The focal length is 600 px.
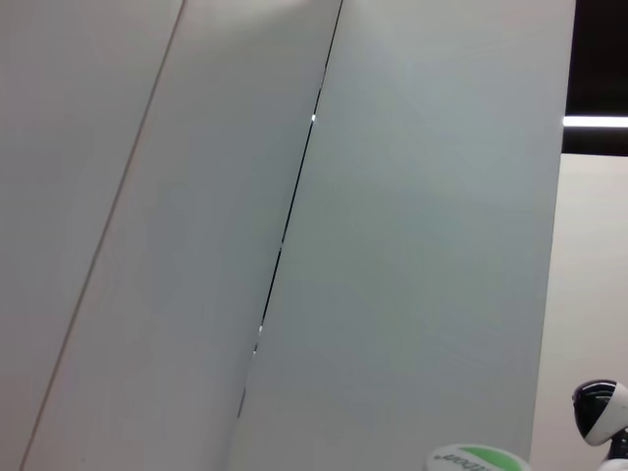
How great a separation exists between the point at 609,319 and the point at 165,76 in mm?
2635

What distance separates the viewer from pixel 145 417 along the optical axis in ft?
2.154

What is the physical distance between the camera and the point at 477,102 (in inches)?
37.14

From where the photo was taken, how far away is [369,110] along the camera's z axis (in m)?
0.995

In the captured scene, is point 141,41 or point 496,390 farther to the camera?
point 496,390

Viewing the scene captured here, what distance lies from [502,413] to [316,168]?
46.5 cm

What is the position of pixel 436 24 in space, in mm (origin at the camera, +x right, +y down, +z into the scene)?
(218, -362, 1017)

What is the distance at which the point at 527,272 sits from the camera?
0.832 metres

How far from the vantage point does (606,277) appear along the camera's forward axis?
2.783 metres

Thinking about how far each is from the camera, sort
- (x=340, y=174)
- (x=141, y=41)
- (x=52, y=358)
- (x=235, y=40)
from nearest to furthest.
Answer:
(x=52, y=358)
(x=141, y=41)
(x=235, y=40)
(x=340, y=174)

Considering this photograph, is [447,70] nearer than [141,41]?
No

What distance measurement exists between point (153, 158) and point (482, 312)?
0.490 m

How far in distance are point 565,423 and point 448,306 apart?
81.89 inches

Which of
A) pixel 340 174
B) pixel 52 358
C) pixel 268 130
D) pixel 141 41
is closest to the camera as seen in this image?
pixel 52 358

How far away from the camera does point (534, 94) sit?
0.921 m

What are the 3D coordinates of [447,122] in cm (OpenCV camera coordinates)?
(22.2, -18.3, 94.6)

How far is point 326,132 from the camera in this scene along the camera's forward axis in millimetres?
1004

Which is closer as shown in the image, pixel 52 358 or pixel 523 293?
pixel 52 358

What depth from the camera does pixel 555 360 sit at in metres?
2.708

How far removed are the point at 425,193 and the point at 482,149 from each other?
0.356 ft

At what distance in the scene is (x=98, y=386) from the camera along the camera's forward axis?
0.576 metres

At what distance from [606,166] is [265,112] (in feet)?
8.646

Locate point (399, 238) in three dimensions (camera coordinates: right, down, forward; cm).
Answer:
(14.0, 0.1, 90.0)
